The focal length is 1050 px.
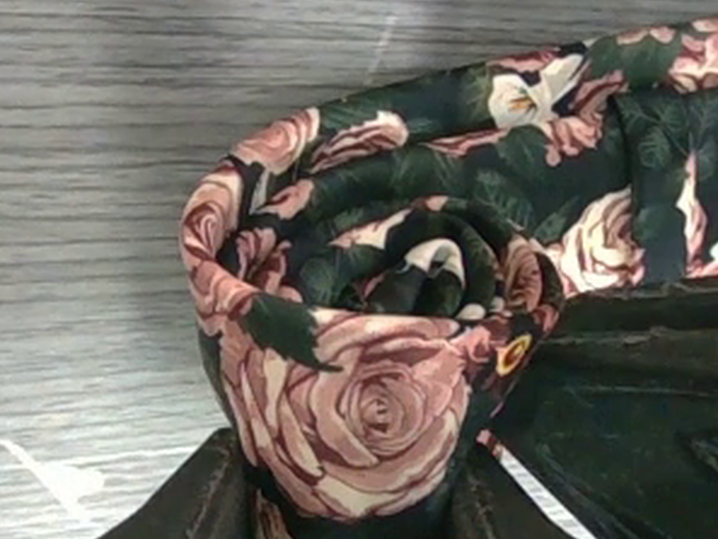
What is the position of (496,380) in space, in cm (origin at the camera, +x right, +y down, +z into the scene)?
(1.6, 1.3, 12.2)

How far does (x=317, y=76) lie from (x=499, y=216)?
0.04 m

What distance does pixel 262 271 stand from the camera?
0.14 meters

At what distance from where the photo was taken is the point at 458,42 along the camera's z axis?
0.17m

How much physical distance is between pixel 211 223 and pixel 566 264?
0.07 metres

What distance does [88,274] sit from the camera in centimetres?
16.9

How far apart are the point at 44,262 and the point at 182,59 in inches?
1.53

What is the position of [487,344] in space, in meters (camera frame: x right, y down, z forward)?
(0.014, 0.009, 0.118)

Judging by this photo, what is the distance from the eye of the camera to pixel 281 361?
113 mm

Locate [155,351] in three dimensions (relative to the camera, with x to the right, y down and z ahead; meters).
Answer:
(-0.035, 0.014, 0.179)

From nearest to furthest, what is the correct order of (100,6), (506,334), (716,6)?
(506,334), (100,6), (716,6)

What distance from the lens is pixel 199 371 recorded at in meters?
0.18

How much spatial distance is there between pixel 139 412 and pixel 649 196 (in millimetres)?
95

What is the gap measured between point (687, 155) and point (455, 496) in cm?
8.7

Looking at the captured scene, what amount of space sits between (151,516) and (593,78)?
0.11 m

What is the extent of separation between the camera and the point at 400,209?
151mm

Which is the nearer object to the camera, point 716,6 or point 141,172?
point 141,172

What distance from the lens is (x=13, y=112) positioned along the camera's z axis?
0.15 meters

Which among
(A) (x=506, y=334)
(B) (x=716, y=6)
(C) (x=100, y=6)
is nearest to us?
(A) (x=506, y=334)

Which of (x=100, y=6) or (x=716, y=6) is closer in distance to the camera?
(x=100, y=6)

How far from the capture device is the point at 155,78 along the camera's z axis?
159 millimetres

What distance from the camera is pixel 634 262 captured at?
0.18 m

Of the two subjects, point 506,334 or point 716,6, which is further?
point 716,6
